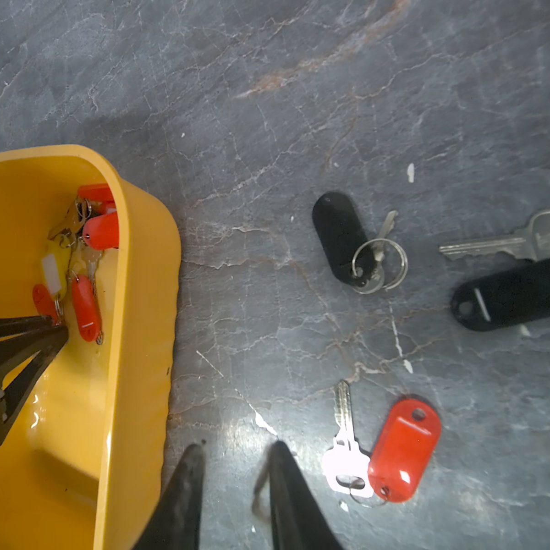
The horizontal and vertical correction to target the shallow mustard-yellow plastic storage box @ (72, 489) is 0.130 m to the left and 0.163 m down.
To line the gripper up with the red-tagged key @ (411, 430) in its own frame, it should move 0.084 m to the right and 0.042 m down.
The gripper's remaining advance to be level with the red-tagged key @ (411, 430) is 0.040 m.
